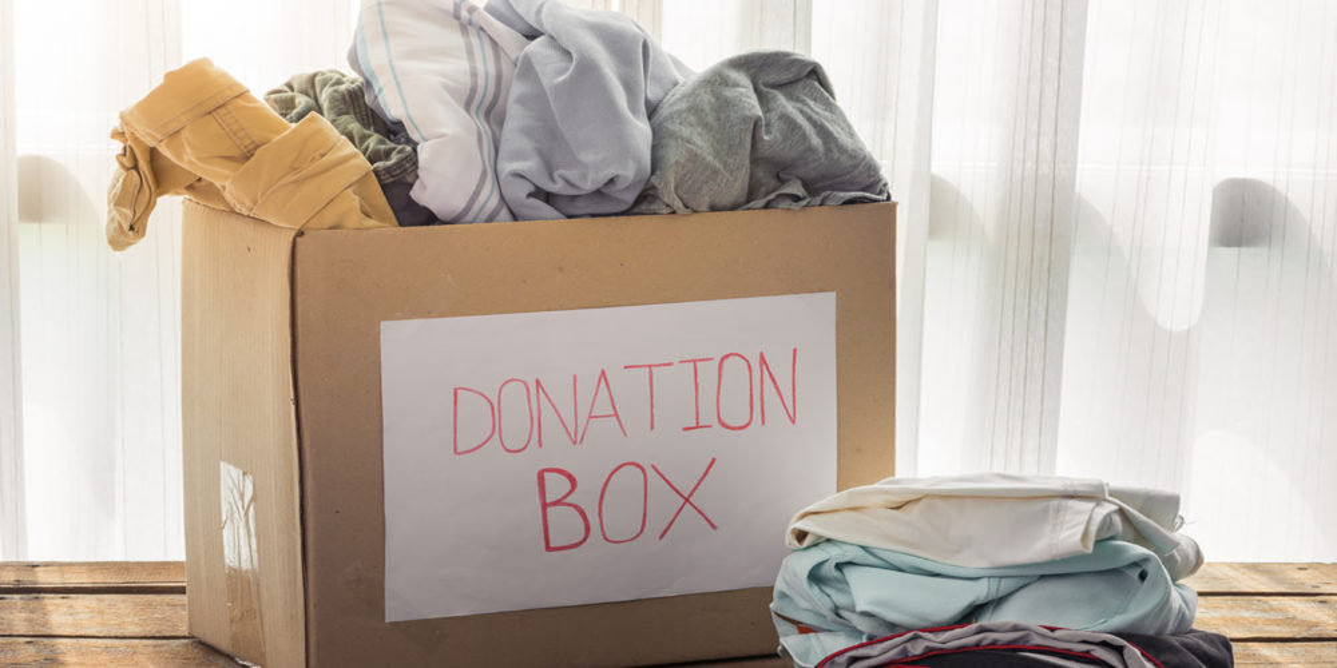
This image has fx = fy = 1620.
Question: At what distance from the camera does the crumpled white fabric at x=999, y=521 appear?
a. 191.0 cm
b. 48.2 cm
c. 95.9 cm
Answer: c. 95.9 cm

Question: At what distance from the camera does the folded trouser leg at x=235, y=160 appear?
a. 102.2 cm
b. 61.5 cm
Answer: a. 102.2 cm

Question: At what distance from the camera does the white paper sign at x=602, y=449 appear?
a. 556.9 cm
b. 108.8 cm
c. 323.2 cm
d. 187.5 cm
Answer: b. 108.8 cm

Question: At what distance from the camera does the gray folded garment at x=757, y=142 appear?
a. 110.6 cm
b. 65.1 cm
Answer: a. 110.6 cm

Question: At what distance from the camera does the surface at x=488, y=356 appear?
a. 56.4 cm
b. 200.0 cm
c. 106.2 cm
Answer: c. 106.2 cm

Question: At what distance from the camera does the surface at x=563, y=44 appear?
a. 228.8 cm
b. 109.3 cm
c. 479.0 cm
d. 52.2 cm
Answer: b. 109.3 cm

